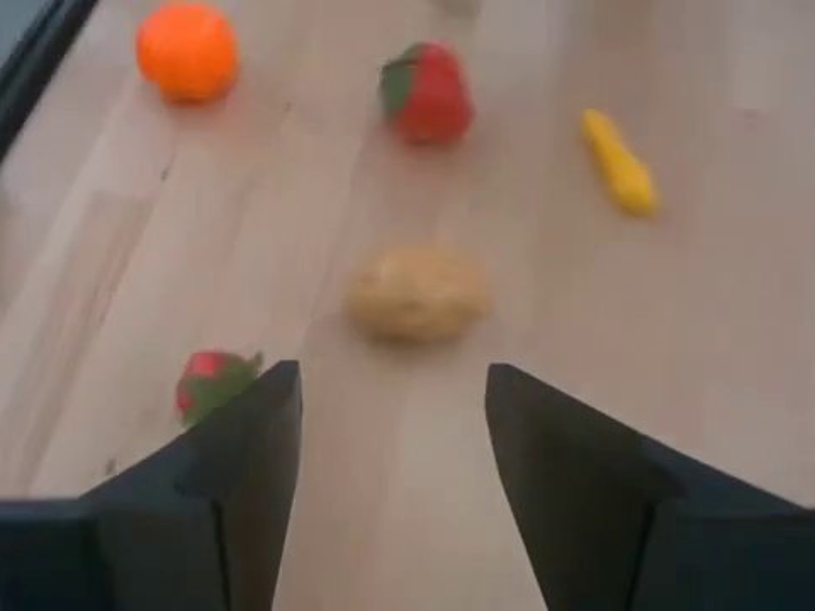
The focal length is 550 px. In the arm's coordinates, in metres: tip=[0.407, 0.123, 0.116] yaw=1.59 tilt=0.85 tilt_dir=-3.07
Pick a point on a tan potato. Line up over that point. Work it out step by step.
Tan potato: pixel (420, 287)
Where the gripper would land: (390, 493)
Error right in the image ≈ 0.013 m
Error up in the image ≈ 0.072 m
Image right, in the arm's axes = (cos(yaw), sin(yaw)) = (cos(1.59), sin(1.59)) = (-0.019, 1.000)
Image up, in the arm's axes = (-sin(yaw), cos(yaw)) = (-1.000, -0.019)
Move = error right × image right + error up × image up = 0.013 × (-0.019, 1.000) + 0.072 × (-1.000, -0.019) = (-0.072, 0.012) m
New position = tip + move = (0.407, 0.123) + (-0.072, 0.012) = (0.335, 0.135) m
Length of the move = √((-0.072)² + 0.012²) = 0.073 m
Lined up already (within 0.02 m)? 0.073 ≥ 0.02, so no
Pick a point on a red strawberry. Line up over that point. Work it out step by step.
Red strawberry: pixel (423, 90)
Where the gripper would land: (390, 493)
Error right in the image ≈ 0.020 m
Error up in the image ≈ 0.177 m
Image right, in the arm's axes = (cos(yaw), sin(yaw)) = (cos(1.59), sin(1.59)) = (-0.019, 1.000)
Image up, in the arm's axes = (-sin(yaw), cos(yaw)) = (-1.000, -0.019)
Move = error right × image right + error up × image up = 0.020 × (-0.019, 1.000) + 0.177 × (-1.000, -0.019) = (-0.177, 0.017) m
New position = tip + move = (0.407, 0.123) + (-0.177, 0.017) = (0.230, 0.140) m
Length of the move = √((-0.177)² + 0.017²) = 0.178 m
Lined up already (within 0.02 m)? 0.178 ≥ 0.02, so no
